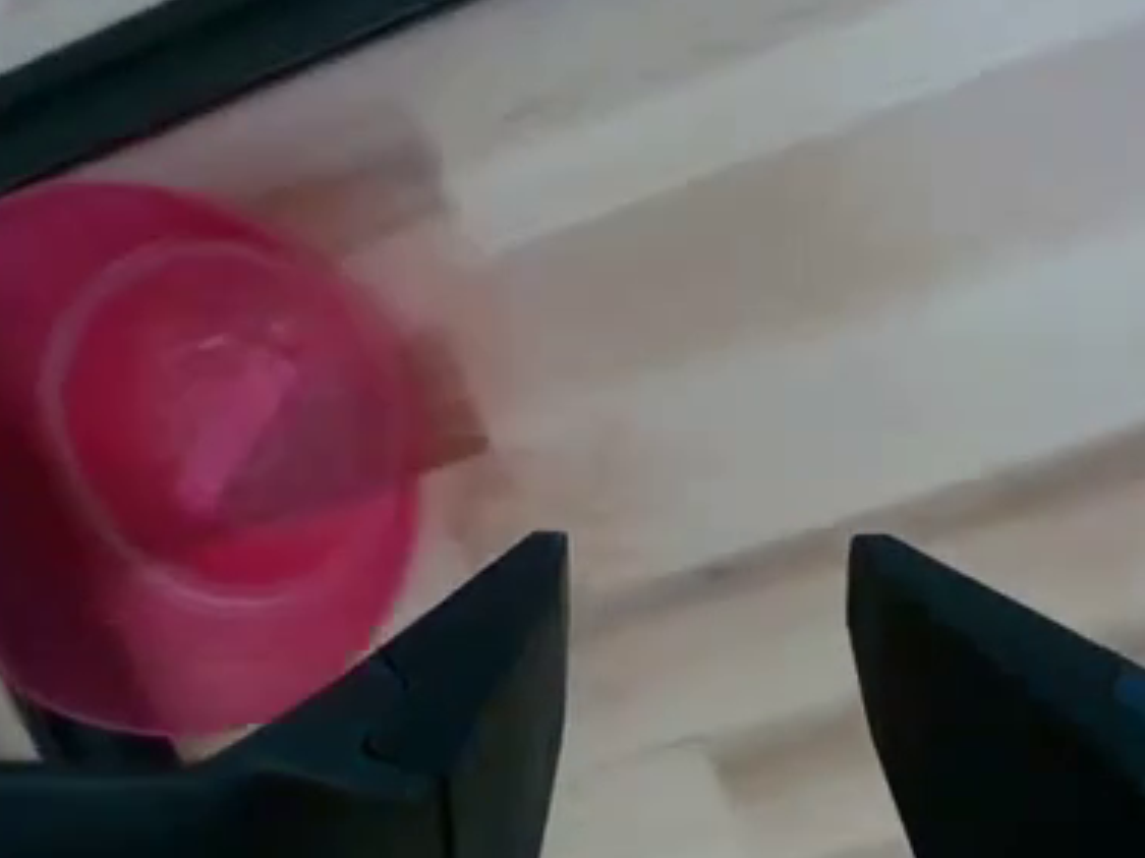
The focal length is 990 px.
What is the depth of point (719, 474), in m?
0.232
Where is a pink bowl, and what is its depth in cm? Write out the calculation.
Position in the image: (151, 456)
Edges: (74, 720), (205, 199)
Size in pixels = sqrt((205 - 74)^2 + (720 - 199)^2) = 537 px
Real size ≈ 13.2 cm
Depth = focal length * real size / size in pixels = 990 * 13.2 / 537 = 24.3 cm
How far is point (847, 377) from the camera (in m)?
0.224
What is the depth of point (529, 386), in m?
0.230
